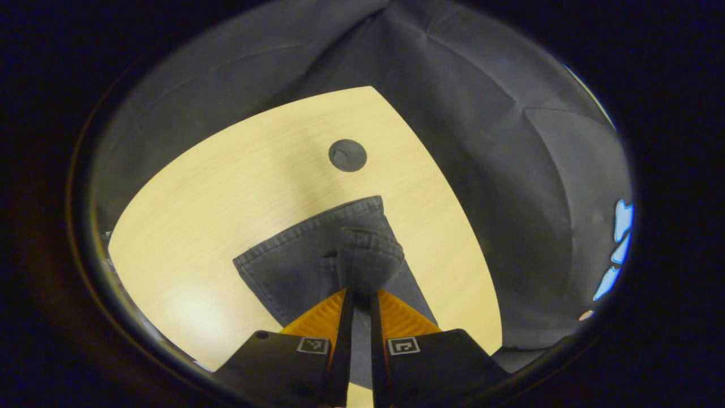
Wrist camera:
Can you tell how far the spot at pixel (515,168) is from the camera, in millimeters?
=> 299
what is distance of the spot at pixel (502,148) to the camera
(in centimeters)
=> 31.0
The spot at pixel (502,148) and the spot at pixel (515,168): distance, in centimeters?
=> 6.0
